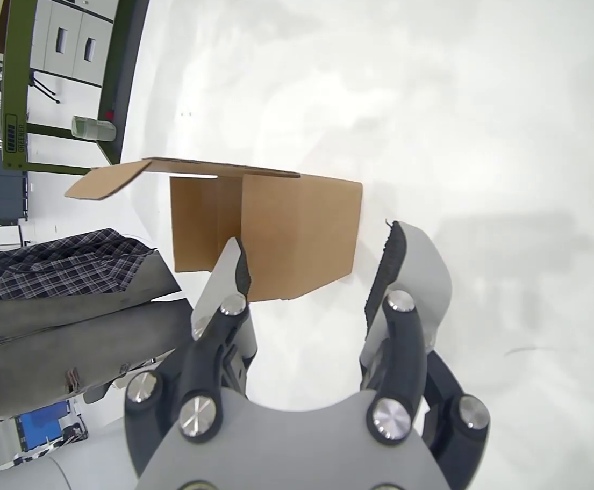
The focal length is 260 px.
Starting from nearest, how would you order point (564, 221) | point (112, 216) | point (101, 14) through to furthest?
point (564, 221) → point (101, 14) → point (112, 216)

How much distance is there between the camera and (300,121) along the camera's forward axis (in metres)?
0.24

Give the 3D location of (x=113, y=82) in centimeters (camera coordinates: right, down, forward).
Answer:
(-75.3, -66.1, 100.7)

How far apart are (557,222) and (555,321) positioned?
58 millimetres

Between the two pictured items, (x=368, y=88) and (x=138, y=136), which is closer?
(x=368, y=88)

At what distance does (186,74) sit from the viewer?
35.3 centimetres

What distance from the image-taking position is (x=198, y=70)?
13.14 inches

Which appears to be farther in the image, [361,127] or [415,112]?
[361,127]

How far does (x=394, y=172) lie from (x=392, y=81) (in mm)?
66

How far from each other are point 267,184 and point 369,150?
0.352 feet

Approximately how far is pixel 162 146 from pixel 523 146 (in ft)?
1.55

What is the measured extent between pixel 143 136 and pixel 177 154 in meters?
0.14

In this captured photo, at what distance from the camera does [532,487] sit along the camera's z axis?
15.2 cm

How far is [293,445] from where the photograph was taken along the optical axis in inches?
2.12

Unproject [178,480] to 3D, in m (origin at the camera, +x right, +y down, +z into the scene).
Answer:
(-0.023, 0.046, 0.048)

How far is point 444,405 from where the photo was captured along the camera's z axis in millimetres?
66

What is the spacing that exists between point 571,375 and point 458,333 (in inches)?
2.58

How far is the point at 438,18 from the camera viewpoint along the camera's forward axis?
156 millimetres

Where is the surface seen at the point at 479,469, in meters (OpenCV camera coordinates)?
(0.135, 0.168, 0.175)

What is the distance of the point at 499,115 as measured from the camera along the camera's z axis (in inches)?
5.69

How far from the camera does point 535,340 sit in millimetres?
147

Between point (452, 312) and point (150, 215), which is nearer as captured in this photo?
point (452, 312)

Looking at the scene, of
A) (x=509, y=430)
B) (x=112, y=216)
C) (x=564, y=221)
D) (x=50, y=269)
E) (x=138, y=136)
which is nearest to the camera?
(x=564, y=221)
